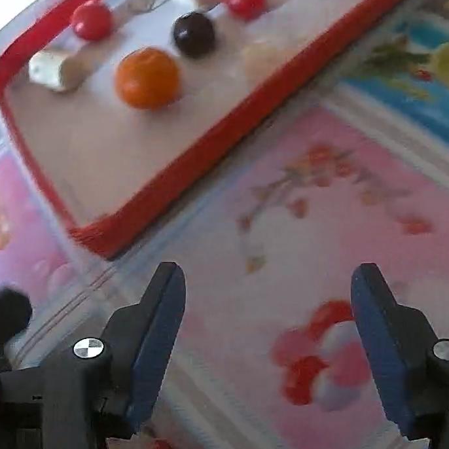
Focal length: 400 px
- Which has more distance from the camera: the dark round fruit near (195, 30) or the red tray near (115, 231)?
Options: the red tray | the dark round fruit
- the dark round fruit
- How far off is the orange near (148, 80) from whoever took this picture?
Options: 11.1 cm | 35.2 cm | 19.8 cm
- 19.8 cm
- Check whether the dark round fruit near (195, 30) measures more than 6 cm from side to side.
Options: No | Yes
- No
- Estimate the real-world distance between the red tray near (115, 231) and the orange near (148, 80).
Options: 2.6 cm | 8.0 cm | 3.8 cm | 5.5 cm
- 8.0 cm
